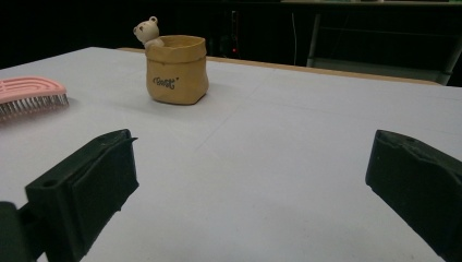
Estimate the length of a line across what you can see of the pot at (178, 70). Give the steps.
Actual span ≈ 7.6 cm
Edge pixels: (146, 61), (206, 59)
Span in the image = √((206 − 146)² + (61 − 59)²) = 60 px
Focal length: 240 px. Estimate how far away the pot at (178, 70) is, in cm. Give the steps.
Distance from the camera = focal length × actual span ÷ span in the image = 240 × 7.6 ÷ 60 = 30.4 cm
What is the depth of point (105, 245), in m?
0.15
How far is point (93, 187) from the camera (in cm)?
6.7
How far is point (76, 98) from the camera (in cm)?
34.3
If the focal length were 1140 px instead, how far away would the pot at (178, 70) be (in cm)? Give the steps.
Distance from the camera = focal length × actual span ÷ span in the image = 1140 × 7.6 ÷ 60 = 144.4 cm
